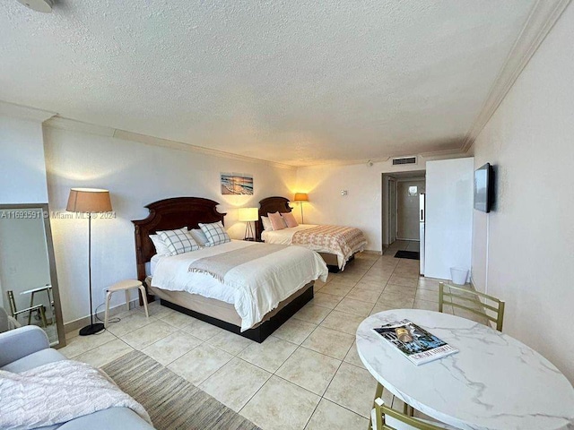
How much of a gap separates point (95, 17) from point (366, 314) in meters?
3.51

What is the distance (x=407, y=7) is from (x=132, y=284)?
367 centimetres

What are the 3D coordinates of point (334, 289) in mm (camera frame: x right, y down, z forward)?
(766, 1218, 3846)

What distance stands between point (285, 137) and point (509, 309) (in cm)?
321

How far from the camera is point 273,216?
564 cm

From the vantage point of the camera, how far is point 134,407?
1.13 meters

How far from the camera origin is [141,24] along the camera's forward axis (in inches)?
51.0

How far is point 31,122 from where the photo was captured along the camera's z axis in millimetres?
2422

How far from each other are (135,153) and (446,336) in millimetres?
3996

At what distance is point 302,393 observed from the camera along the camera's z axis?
5.96 feet

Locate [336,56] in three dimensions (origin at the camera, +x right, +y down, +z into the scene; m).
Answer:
(0.34, -1.09, 1.62)

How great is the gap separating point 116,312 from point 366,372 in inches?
125

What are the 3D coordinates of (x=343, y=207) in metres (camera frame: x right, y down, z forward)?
(1.54, -0.21, 6.51)

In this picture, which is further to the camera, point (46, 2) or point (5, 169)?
point (5, 169)

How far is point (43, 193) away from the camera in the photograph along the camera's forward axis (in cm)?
250

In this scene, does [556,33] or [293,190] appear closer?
[556,33]

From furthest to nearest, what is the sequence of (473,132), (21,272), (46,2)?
(473,132) > (21,272) > (46,2)

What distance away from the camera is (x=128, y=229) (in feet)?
10.8

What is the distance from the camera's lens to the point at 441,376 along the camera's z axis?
984 mm

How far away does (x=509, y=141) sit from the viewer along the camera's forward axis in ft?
6.85

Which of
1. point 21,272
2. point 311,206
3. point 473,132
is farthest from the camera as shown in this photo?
point 311,206

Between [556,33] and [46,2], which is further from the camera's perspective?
[556,33]

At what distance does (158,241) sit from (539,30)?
416 centimetres
